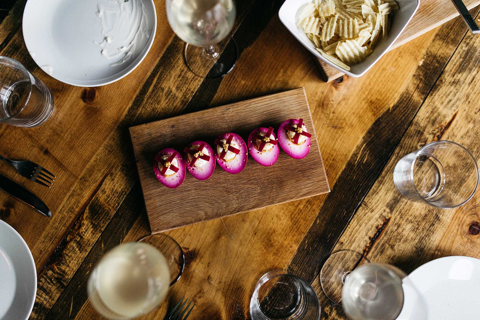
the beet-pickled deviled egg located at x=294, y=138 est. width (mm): 45
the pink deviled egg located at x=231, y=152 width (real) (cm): 4.5
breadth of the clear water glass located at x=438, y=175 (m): 0.096
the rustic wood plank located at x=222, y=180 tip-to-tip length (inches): 10.2
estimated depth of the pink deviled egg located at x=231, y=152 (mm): 493
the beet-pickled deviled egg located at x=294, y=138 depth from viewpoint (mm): 493
